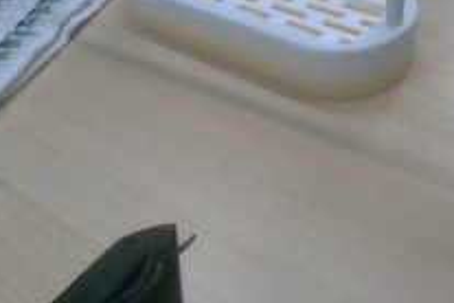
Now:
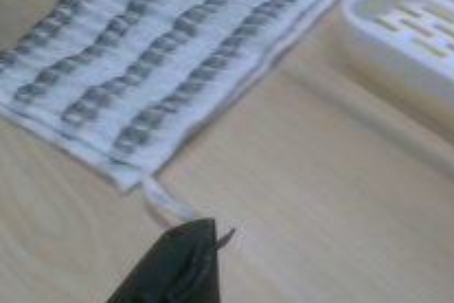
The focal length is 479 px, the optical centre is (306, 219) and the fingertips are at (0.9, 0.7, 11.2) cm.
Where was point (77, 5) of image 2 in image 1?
out of view
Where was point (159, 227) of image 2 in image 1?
out of view
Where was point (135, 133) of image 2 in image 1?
out of view
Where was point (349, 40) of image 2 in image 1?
[136, 2]
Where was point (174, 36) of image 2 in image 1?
out of view
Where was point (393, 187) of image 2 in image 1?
[182, 120]
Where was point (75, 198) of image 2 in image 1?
out of view
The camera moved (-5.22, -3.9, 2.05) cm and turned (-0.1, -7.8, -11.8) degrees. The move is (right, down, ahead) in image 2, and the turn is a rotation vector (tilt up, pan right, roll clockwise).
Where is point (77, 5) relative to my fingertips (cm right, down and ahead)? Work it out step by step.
In image 1: out of view, so can't triangulate
Depth ≈ 28.4 cm
Right of the camera ≈ -13.7 cm
Down from the camera ≈ -12.8 cm
From the fingertips = (right, down, depth) - fingertips = (-13.7, -12.8, 28.4) - (0.9, 0.7, 11.2) = (-14.6, -13.5, 17.2) cm
Between the fingers? no
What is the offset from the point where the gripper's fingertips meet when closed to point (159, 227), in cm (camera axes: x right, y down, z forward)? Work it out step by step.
In image 1: out of view, so can't triangulate
Depth ≈ 19.1 cm
Right of the camera = (x - centre x) × depth / focal length = (159 - 306) × 19.1 / 479 = -5.9 cm
Down from the camera = (y - centre y) × depth / focal length = (227 - 219) × 19.1 / 479 = 0.3 cm
From the fingertips = (right, down, depth) - fingertips = (-5.9, 0.3, 19.1) - (0.9, 0.7, 11.2) = (-6.8, -0.4, 7.9) cm
Between the fingers? no
